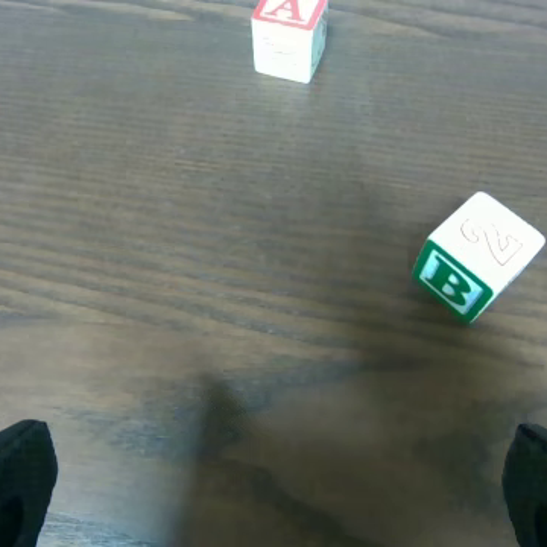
the block at (479, 249) physical width (cm) = 4
depth to the block at (479, 249) (cm) = 17
